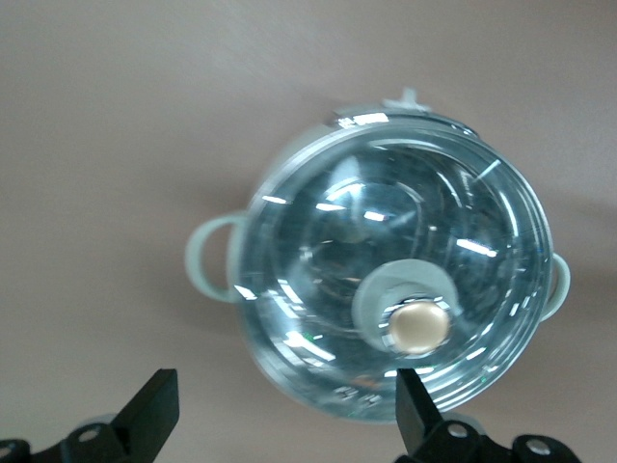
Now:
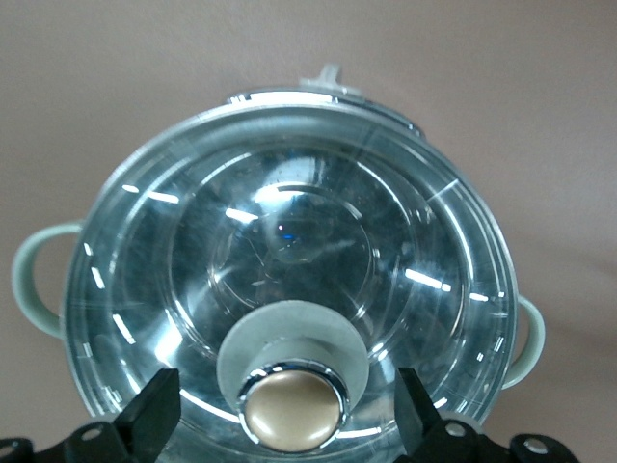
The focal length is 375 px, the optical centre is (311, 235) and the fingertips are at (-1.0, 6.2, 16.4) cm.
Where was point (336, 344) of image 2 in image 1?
[435, 286]
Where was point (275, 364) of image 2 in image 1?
[404, 298]
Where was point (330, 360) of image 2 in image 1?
[435, 294]
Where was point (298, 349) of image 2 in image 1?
[415, 288]
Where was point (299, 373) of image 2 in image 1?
[420, 303]
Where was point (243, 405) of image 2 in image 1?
[385, 329]
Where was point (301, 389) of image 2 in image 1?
[423, 312]
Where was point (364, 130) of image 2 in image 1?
[438, 138]
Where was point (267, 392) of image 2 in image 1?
[402, 316]
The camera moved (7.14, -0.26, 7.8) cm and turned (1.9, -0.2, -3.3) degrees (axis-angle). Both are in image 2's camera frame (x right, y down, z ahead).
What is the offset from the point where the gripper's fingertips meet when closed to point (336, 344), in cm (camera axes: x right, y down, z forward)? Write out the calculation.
Same point in image 1: (435, 286)
Lens distortion: small
With the camera's turn undone = (435, 286) rotated by (-1.9, 0.2, 3.3) degrees = (434, 306)
Disparity in x = 434 − 336 = 98 px
Pixels from centre = 434 − 311 = 123 px
Depth = (focal length × move right − pixels from centre × move ahead) / disparity = (375 × 7.14 − 123 × 7.8) / 98 = (2677.5 − 959.4) / 98 = 1718.1 / 98 = 17.5 cm
Right of the camera = (x − centre x) × depth / focal length = (336 − 311) × 17.5 / 375 = 1.2 cm
Down from the camera = (y − centre y) × depth / focal length = (344 − 235) × 17.5 / 375 = 5.1 cm
From the fingertips = (right, down, depth) − fingertips = (1.2, 5.1, 17.5) − (-1.0, 6.2, 16.4) = (2.2, -1.1, 1.1) cm
Between the fingers? maybe
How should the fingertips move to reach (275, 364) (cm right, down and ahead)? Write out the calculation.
Same point in image 1: (404, 298)
Lens distortion: small
With the camera's turn undone = (404, 298) rotated by (-1.9, 0.2, 3.3) degrees = (402, 316)
Disparity in x = 402 − 275 = 127 px
Pixels from centre = 402 − 311 = 91 px
Depth = (focal length × move right − pixels from centre × move ahead) / disparity = (375 × 7.14 − 91 × 7.8) / 127 = (2677.5 − 709.8) / 127 = 1967.7 / 127 = 15.5 cm
Right of the camera = (x − centre x) × depth / focal length = (275 − 311) × 15.5 / 375 = -1.5 cm
Down from the camera = (y − centre y) × depth / focal length = (364 − 235) × 15.5 / 375 = 5.3 cm
From the fingertips = (right, down, depth) − fingertips = (-1.5, 5.3, 15.5) − (-1.0, 6.2, 16.4) = (-0.5, -0.9, -0.9) cm
Between the fingers? yes
